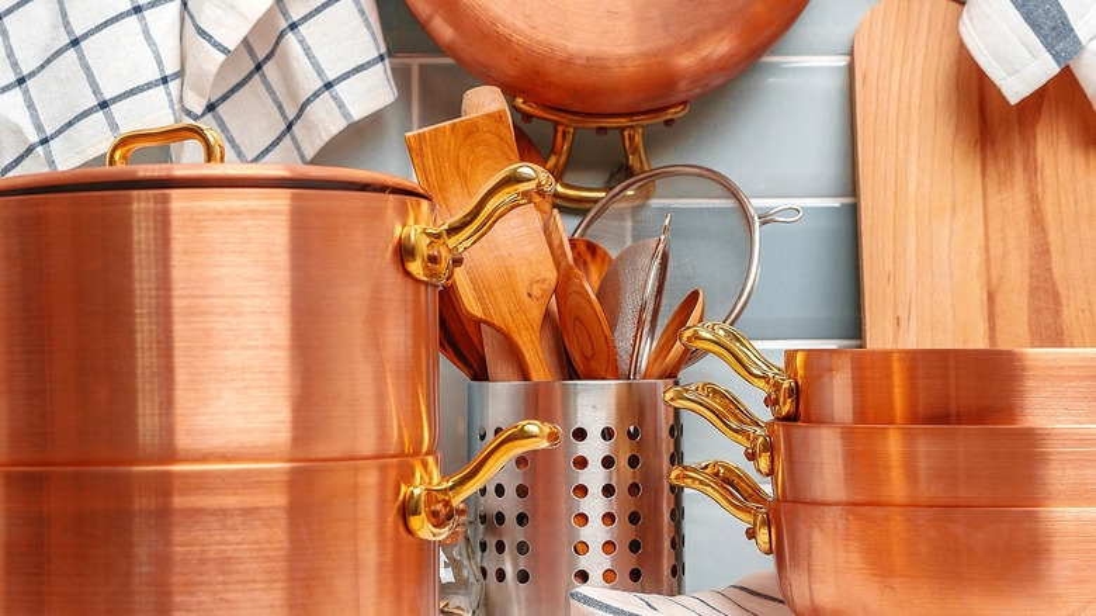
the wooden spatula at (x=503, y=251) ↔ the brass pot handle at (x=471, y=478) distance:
217 mm
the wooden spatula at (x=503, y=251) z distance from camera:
923 mm
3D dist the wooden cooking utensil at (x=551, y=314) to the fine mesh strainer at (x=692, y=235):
141 mm
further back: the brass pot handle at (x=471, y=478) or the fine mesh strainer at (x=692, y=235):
the fine mesh strainer
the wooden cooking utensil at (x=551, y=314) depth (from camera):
951 mm
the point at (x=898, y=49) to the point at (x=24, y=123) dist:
538 mm
